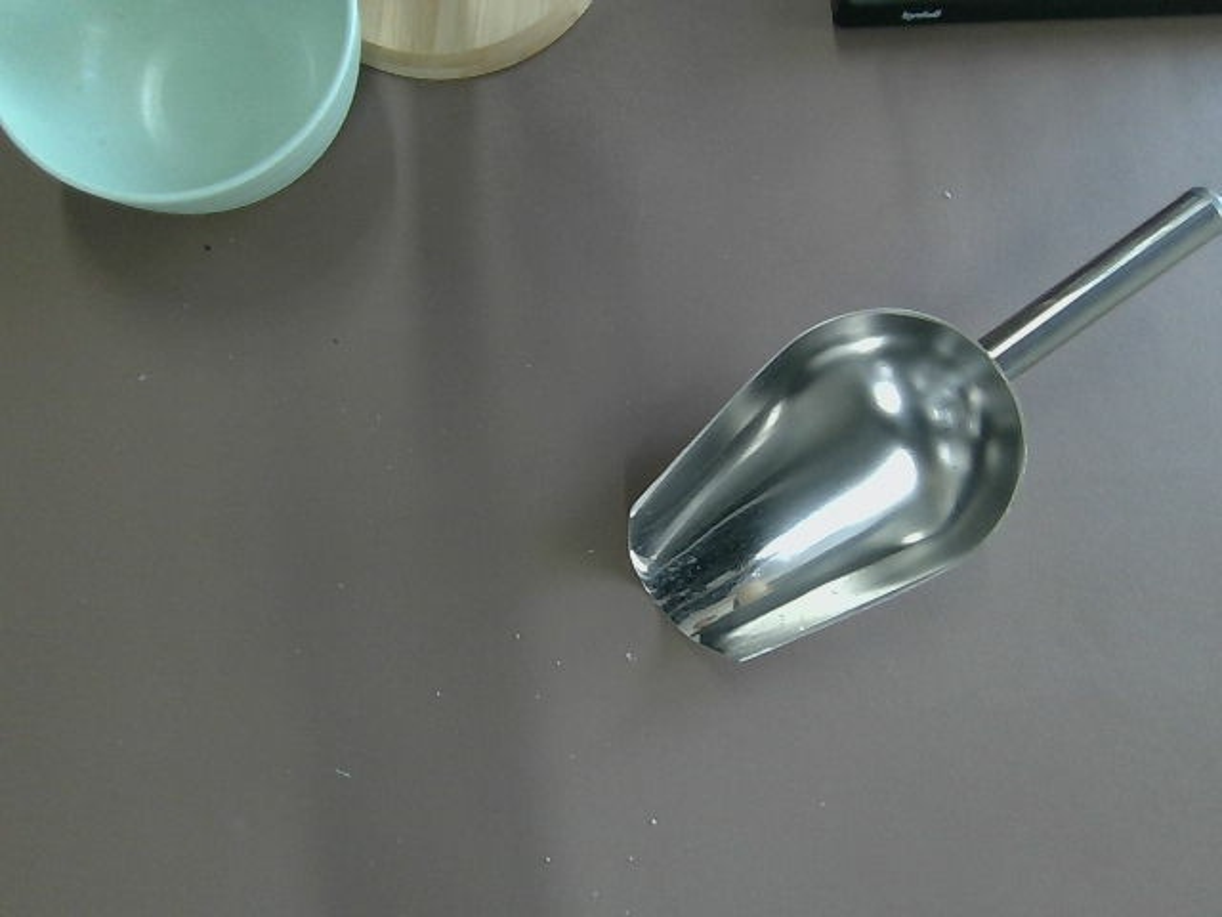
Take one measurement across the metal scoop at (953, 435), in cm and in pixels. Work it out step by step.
Actual size ≈ 8.5 cm
Opposite edges: (891, 309), (997, 523)
Apparent size = sqrt((997 - 891)^2 + (523 - 309)^2) = 239 px
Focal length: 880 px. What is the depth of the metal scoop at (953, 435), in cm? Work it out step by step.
Depth = focal length * actual size / apparent size = 880 * 8.5 / 239 = 31.3 cm
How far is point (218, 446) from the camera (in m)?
0.35
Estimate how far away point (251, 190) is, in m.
0.31
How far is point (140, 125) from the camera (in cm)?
35.0
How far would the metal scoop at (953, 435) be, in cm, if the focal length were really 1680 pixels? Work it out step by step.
Depth = focal length * actual size / apparent size = 1680 * 8.5 / 239 = 59.7 cm
